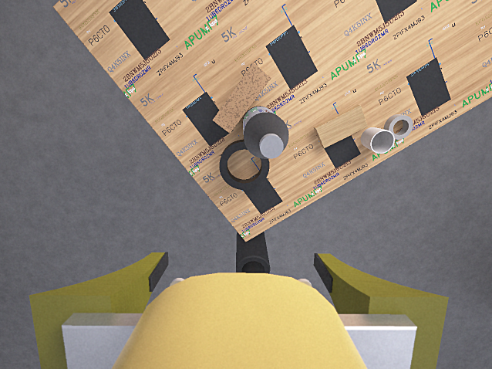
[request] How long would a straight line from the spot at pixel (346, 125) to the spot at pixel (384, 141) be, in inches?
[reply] 3.6 inches
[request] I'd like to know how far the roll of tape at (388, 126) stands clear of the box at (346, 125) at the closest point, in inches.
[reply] 1.7 inches
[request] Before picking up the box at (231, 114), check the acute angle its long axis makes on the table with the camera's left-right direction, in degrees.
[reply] 52 deg
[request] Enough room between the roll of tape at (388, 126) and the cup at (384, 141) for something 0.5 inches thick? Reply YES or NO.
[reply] NO
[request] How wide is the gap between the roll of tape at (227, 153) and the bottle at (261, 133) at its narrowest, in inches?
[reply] 0.2 inches
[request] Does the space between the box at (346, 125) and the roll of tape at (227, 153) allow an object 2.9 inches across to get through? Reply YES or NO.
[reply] YES
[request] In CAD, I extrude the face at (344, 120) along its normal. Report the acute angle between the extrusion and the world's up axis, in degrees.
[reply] 1 deg
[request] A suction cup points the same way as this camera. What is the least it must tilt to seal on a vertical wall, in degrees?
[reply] 68 deg
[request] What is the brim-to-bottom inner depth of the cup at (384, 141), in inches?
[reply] 1.7 inches
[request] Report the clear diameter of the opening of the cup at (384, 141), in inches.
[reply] 1.7 inches
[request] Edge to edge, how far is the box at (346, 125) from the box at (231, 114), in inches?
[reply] 5.4 inches
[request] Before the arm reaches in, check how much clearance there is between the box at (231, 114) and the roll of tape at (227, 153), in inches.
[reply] 1.0 inches
